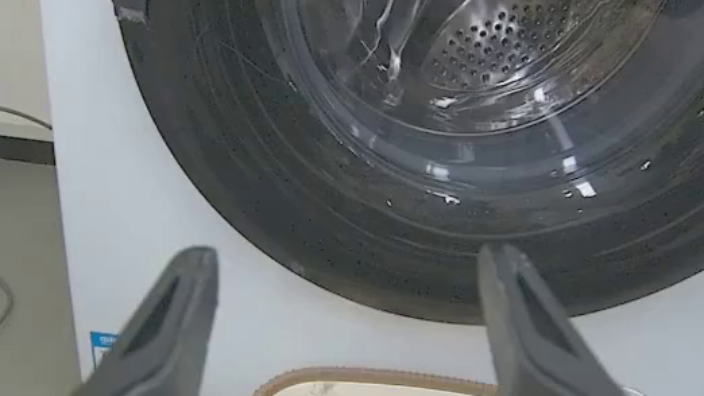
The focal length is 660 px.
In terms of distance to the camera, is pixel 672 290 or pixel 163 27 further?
pixel 672 290

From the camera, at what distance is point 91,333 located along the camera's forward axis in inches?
23.30

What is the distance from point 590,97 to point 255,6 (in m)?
0.27

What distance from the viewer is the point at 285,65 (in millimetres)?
470

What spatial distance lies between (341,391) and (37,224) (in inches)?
24.28

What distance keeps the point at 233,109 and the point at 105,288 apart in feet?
0.73

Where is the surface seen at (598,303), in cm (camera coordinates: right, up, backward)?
(19.1, -8.3, -50.9)

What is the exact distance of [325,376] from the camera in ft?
1.87

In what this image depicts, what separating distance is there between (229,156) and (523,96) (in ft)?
0.77

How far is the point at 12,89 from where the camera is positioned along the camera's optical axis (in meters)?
1.06

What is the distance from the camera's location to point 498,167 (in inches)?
20.89

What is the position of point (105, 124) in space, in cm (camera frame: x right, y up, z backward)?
(-17.9, 5.3, -48.6)

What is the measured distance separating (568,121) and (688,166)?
10.0cm

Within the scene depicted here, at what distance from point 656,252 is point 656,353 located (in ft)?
0.49

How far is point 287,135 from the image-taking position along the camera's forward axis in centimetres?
47.4

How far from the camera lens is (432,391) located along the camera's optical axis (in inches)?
22.85

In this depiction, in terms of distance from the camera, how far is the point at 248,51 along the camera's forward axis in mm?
449

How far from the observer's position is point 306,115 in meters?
0.48

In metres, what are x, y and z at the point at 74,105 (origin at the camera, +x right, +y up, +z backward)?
(-0.198, 0.066, -0.479)
